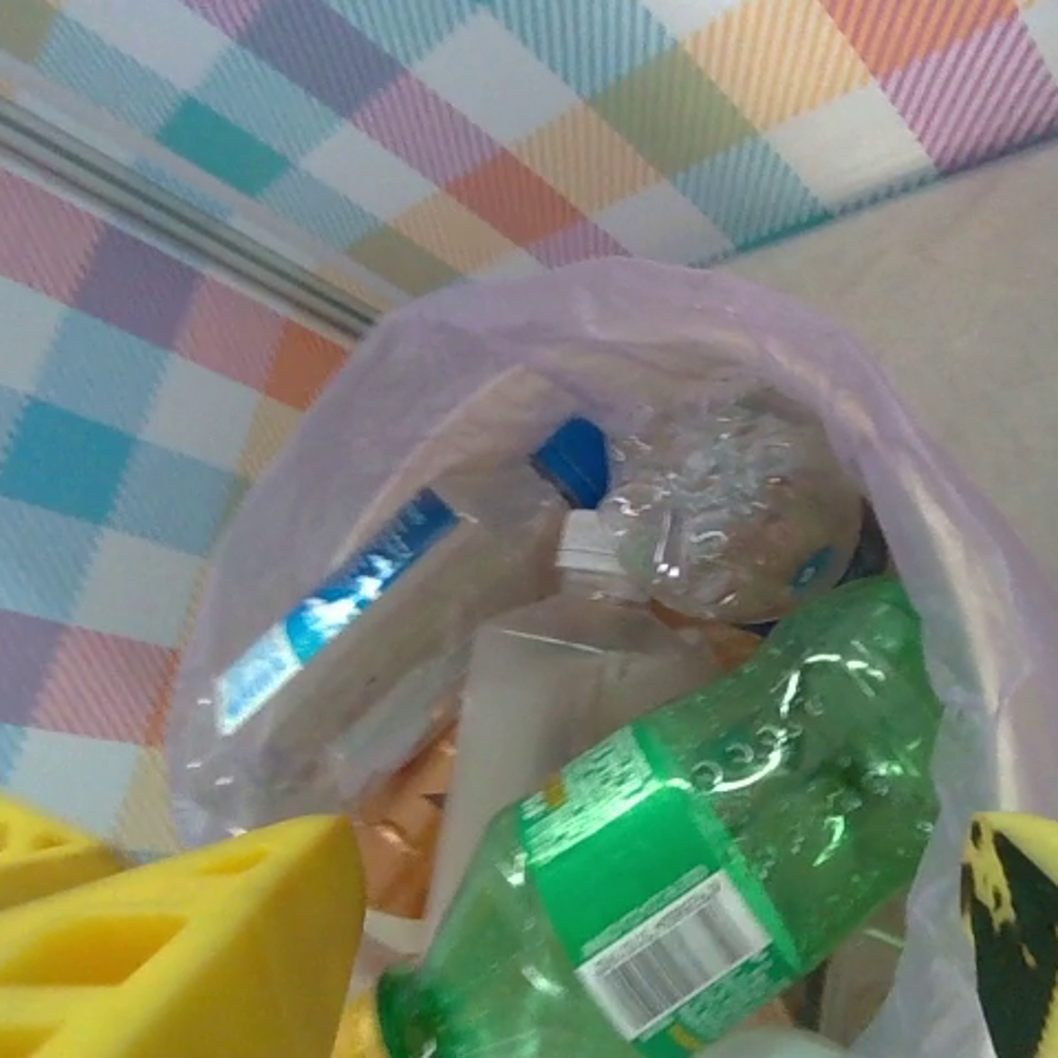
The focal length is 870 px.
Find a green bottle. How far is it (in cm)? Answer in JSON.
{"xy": [724, 860], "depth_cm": 15.5}
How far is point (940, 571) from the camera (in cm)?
13.7
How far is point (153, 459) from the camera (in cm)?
78.3
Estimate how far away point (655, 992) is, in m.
0.153
